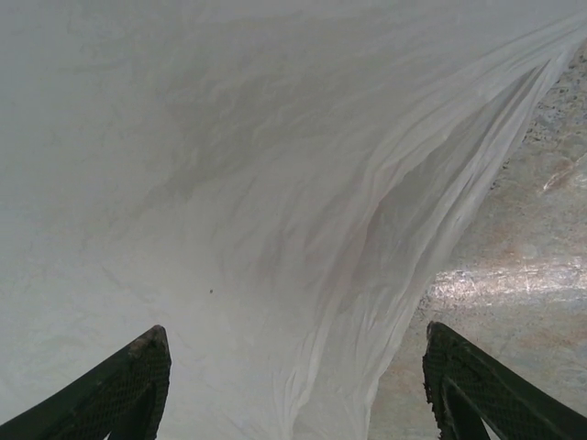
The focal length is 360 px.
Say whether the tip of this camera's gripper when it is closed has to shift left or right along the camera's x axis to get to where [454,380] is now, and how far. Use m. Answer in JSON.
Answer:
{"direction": "right", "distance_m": 0.034}

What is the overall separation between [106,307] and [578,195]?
18.2cm

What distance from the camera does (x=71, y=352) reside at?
0.182 metres

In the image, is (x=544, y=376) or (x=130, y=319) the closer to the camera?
(x=544, y=376)

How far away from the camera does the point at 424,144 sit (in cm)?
10.3

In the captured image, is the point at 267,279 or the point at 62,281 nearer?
the point at 267,279

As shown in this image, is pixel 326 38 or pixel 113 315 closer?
pixel 326 38

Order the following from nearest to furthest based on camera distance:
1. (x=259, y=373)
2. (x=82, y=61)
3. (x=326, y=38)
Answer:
(x=326, y=38) < (x=82, y=61) < (x=259, y=373)

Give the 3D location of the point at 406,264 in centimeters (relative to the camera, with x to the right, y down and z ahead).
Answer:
(3.7, 1.4, 11.8)

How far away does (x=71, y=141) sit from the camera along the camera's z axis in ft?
0.446

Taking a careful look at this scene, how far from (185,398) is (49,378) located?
8.5 centimetres

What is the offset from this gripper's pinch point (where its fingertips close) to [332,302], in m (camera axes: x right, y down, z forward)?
(0.013, -0.004, 0.034)

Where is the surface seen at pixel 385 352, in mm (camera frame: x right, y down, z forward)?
(34, 48, 132)

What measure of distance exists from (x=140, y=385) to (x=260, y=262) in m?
0.062

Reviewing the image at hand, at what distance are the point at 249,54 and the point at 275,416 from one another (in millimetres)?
146

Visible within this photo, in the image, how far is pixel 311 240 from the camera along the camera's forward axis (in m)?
0.124

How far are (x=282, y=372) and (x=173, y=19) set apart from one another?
0.442 feet

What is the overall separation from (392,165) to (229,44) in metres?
0.061

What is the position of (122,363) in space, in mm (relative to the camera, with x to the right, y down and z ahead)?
(-34, 29, 72)

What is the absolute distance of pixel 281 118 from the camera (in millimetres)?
112

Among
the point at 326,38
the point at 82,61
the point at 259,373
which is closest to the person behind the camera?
the point at 326,38

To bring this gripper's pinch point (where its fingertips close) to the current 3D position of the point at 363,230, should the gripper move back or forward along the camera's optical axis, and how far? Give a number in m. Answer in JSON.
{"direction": "forward", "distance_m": 0.022}

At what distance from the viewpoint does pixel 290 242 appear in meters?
0.126

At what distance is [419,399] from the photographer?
13.6 centimetres

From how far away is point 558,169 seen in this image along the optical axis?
0.097 metres

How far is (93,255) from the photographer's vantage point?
15.4 cm

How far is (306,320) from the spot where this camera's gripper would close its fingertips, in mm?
41
